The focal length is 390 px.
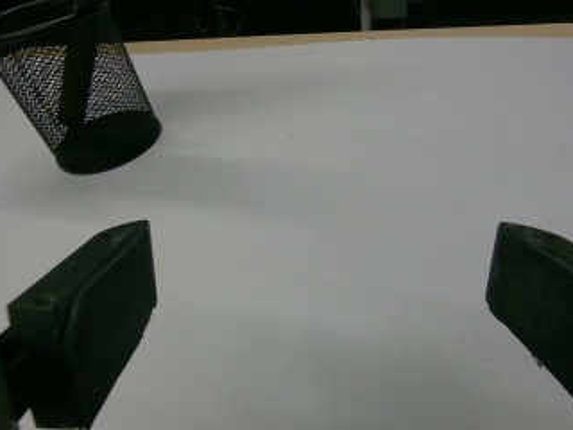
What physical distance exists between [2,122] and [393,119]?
367 mm

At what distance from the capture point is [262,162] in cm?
26.0

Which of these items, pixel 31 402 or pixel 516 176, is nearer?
pixel 31 402

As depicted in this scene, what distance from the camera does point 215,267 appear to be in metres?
0.200

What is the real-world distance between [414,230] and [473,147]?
8.0 centimetres

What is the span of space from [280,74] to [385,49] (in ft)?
0.329

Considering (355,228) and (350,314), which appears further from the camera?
(355,228)

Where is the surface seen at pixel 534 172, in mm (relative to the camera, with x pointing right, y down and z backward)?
(137, -23, -214)

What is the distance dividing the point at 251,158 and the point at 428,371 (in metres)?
0.172

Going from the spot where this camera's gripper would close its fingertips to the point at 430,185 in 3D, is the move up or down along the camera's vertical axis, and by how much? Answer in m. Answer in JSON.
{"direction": "up", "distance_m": 0.025}

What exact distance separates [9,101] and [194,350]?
1.313 feet

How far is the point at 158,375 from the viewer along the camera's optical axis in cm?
16.2

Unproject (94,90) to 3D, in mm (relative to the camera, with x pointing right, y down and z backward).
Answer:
(-124, -80, -249)

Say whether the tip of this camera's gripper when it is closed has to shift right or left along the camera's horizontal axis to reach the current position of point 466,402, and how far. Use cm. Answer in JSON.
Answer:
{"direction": "right", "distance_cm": 5.5}

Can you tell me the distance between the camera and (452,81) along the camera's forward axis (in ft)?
0.978

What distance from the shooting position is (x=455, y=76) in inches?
11.93

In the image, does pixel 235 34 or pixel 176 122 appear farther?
pixel 235 34

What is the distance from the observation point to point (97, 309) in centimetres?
6.5

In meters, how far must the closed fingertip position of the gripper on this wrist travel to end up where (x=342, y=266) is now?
0.080

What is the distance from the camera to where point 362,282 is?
180 millimetres

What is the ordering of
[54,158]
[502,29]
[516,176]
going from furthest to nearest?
[502,29] → [54,158] → [516,176]

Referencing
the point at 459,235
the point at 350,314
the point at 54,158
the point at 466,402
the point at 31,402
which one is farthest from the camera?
the point at 54,158

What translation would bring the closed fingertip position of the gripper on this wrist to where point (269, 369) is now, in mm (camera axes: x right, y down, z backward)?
(-15, 54, -44)

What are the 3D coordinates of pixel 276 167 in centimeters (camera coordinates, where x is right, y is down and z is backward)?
(-0.6, -3.1, -25.3)

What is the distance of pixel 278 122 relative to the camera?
0.293 meters

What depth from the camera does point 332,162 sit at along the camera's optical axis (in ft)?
0.814
